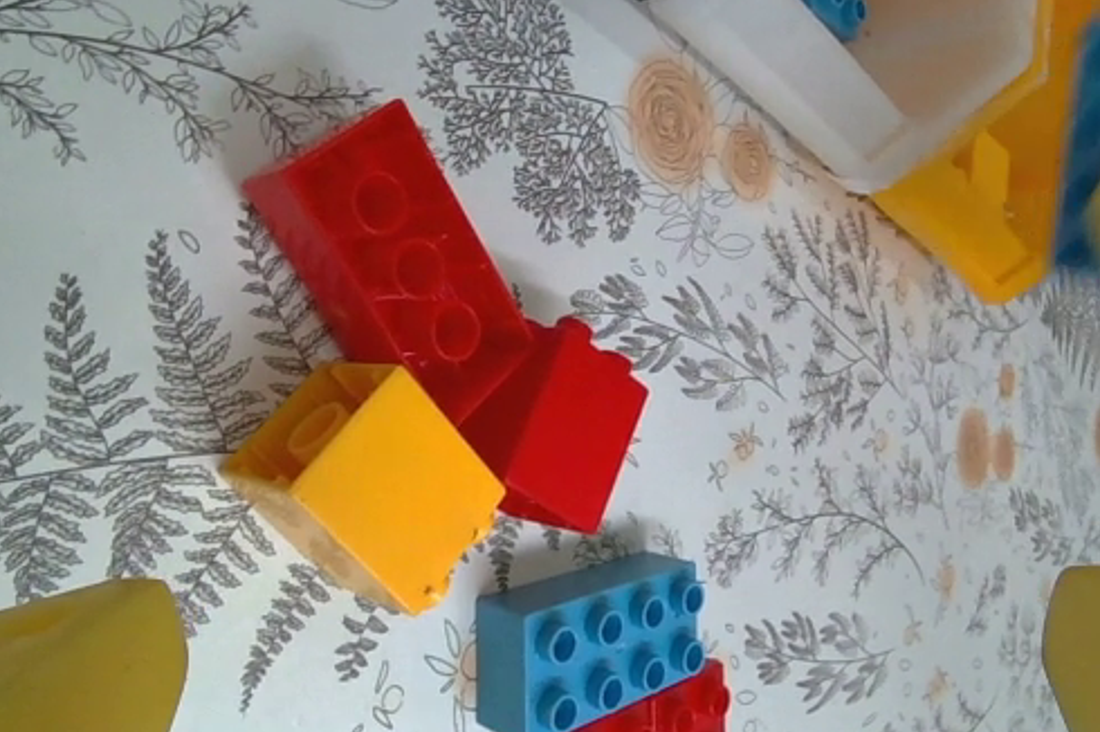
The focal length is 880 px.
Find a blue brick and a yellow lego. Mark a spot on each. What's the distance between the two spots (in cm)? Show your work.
Blue brick: pixel (575, 645), depth ≈ 20.8 cm
Yellow lego: pixel (376, 488), depth ≈ 16.2 cm
Difference in the image plane ≈ 6.0 cm
Depth difference = 20.8 - 16.2 = 4.6 cm
Distance = √(difference in the image plane² + depth difference²) = √(6.0² + 4.6²) = 7.6 cm
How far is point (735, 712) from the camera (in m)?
0.288
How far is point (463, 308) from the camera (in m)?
0.190
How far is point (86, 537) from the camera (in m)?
0.156
